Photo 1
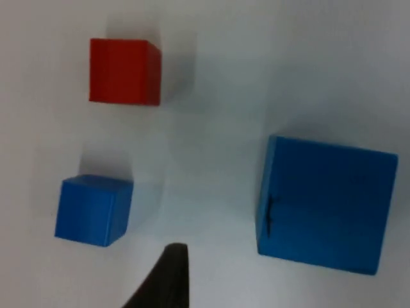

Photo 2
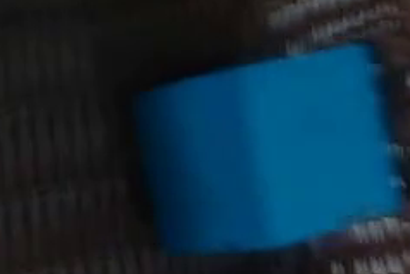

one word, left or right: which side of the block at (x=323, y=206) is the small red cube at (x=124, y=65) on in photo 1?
left

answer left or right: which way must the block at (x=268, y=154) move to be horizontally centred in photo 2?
left

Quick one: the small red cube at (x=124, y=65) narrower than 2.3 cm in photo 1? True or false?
false

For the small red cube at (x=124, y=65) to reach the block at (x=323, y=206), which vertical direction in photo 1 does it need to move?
down

